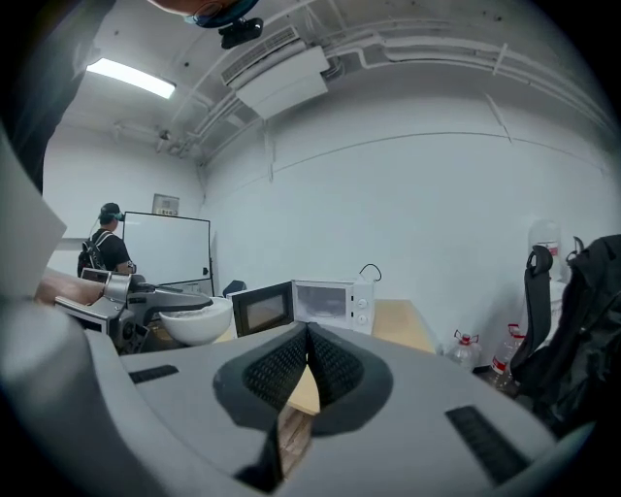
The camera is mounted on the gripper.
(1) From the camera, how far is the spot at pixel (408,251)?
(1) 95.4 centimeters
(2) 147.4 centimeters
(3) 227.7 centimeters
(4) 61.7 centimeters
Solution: (1)
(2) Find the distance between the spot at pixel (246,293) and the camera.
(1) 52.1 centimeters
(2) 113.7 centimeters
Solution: (1)
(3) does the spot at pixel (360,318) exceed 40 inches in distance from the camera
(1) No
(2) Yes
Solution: (1)
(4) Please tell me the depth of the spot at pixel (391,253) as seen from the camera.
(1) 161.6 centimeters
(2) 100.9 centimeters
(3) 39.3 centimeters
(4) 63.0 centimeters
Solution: (2)
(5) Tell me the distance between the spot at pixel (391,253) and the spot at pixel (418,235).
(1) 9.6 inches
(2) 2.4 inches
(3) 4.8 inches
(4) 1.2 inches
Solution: (1)
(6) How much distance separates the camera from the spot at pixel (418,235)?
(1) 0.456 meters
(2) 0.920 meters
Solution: (2)
